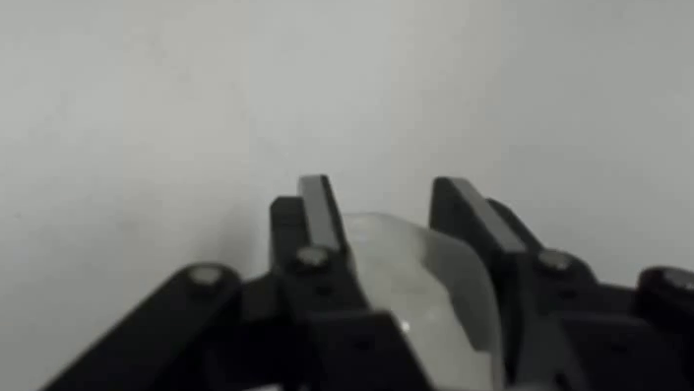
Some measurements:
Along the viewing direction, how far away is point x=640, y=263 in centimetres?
about 24.3cm
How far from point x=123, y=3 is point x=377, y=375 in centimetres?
about 17.0cm
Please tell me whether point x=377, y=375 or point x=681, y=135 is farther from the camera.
point x=681, y=135
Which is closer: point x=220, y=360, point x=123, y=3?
point x=220, y=360
